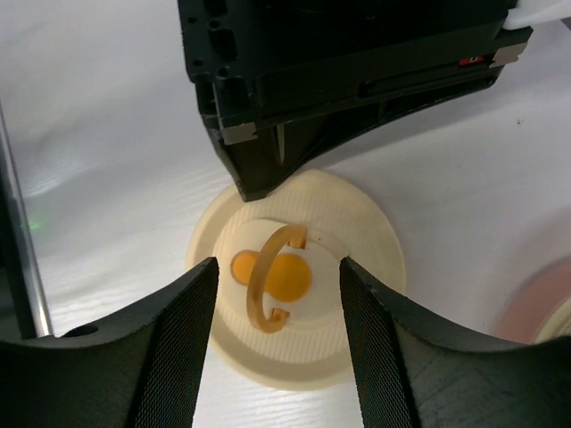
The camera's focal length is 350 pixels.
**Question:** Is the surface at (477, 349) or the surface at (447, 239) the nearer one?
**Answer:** the surface at (477, 349)

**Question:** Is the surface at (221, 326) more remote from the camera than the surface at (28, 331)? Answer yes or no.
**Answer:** no

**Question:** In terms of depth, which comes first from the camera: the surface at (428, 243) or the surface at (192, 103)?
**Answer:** the surface at (428, 243)

